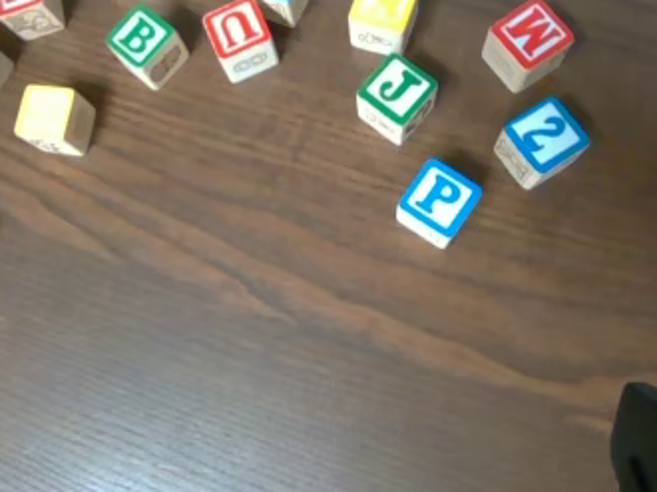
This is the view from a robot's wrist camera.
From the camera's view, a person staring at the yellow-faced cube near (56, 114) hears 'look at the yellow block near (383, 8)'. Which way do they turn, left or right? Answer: Right.
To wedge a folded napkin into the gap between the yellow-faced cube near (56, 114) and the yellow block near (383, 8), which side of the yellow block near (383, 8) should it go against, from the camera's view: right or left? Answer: Left.
